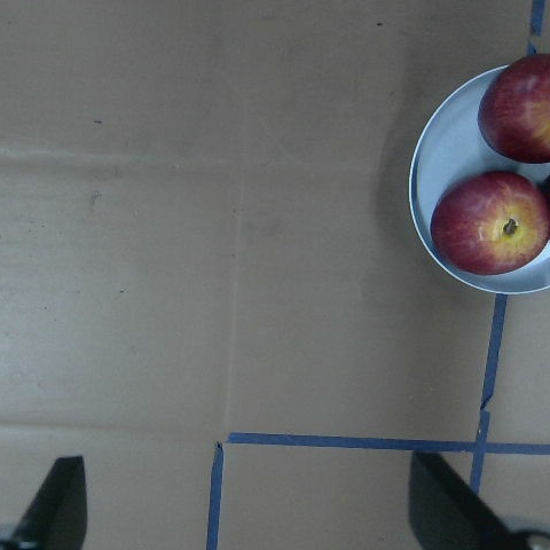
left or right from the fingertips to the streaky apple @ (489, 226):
right
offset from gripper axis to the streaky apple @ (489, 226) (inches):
right by 7.6 and up by 2.9
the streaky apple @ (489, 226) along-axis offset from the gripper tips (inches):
9.1
